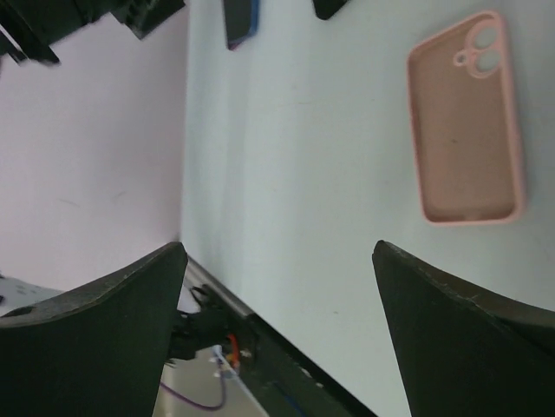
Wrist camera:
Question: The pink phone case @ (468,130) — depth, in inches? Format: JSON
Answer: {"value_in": 10.2}

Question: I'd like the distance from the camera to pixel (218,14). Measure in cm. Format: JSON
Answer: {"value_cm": 58.0}

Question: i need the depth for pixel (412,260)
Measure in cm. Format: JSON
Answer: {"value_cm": 11.4}

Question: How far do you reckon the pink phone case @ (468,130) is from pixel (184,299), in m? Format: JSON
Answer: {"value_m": 0.661}

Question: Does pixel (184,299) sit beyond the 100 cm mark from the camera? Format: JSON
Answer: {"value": false}

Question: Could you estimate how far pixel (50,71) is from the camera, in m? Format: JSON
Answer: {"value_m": 0.611}

